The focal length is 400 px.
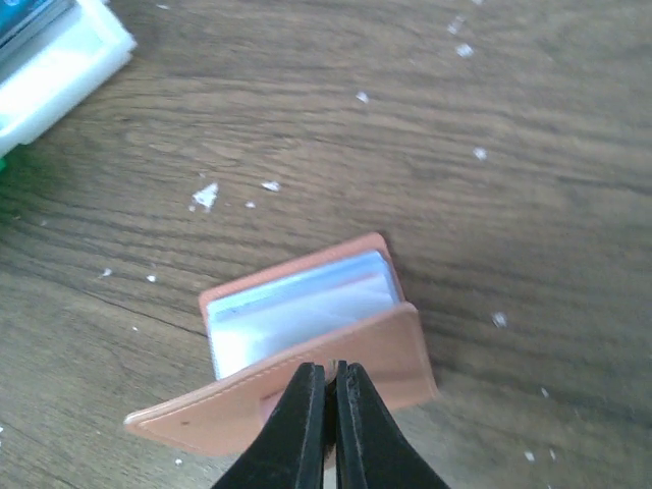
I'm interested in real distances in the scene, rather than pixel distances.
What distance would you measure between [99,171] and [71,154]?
31 millimetres

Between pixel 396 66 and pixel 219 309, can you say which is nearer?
pixel 219 309

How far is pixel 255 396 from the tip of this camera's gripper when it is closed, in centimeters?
4.4

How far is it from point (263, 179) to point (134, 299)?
10.4 cm

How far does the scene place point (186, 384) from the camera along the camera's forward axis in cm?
21.3

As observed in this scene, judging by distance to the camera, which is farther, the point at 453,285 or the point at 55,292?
the point at 55,292

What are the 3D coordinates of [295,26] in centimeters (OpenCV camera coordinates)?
(-1.9, -14.4, 26.1)

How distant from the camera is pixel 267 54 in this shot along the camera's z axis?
261 millimetres

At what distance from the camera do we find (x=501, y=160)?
0.671 ft

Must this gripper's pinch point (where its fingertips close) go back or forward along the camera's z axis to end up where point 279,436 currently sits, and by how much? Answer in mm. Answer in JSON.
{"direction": "back", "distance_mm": 34}

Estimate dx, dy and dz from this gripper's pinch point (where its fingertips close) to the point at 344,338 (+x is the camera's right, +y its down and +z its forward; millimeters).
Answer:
(5, -5, 30)

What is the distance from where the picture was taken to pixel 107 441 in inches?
8.50

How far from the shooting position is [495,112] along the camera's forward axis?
212 millimetres

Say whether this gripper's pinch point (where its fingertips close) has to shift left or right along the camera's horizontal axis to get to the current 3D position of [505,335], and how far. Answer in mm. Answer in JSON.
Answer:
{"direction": "right", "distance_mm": 82}

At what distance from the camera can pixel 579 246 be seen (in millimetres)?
185

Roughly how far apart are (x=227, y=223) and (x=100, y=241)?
8.9 centimetres

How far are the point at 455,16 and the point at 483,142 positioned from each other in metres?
0.085

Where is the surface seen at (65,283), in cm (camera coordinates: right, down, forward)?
(-16.4, 2.5, 25.1)

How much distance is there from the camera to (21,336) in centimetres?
24.8

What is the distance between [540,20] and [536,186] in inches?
3.95

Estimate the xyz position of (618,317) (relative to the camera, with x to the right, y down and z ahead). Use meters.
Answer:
(0.130, 0.032, 0.173)

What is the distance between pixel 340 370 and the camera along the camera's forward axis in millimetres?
88

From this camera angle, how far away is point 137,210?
9.92 inches

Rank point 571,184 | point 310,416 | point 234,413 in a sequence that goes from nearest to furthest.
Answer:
point 310,416, point 234,413, point 571,184

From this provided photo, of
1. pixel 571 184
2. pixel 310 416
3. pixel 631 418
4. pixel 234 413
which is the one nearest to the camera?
pixel 310 416

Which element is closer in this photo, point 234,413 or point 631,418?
point 234,413

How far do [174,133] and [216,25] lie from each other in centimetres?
8.6
